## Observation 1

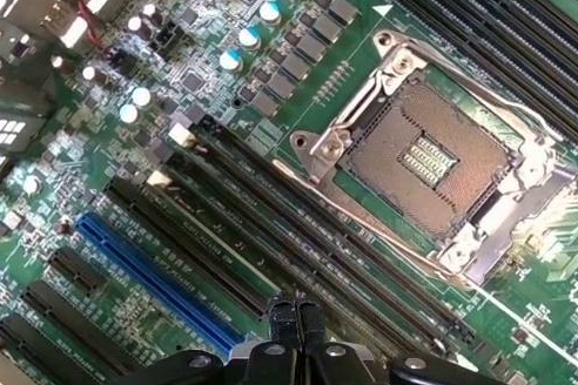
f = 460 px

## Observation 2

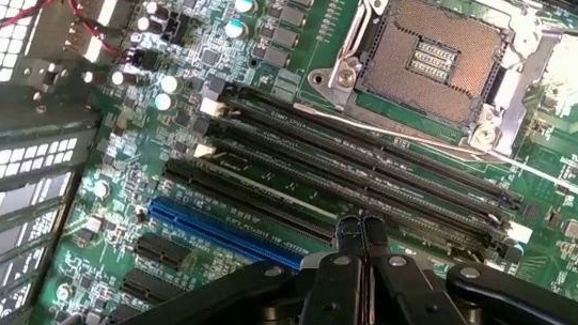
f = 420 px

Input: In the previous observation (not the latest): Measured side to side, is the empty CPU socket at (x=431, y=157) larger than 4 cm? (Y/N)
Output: Y.
